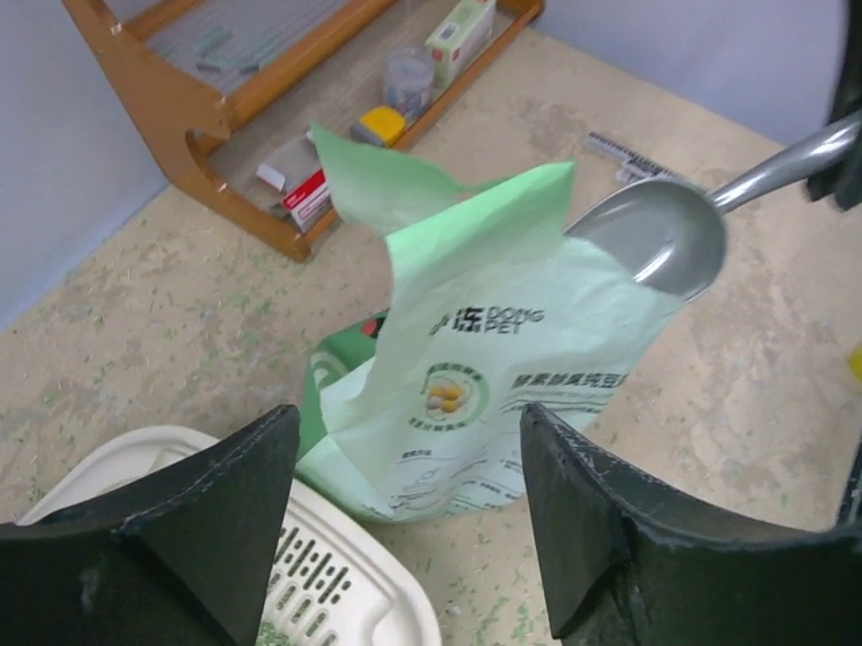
**Question:** which way must the metal scoop at (660, 225) travel sideways to end up centred in the photo?
**Answer:** Left.

**Question:** Direction check: does moving the bag at (509, 315) to the metal scoop at (660, 225) mean going left or right in the image?
**Answer:** Right.

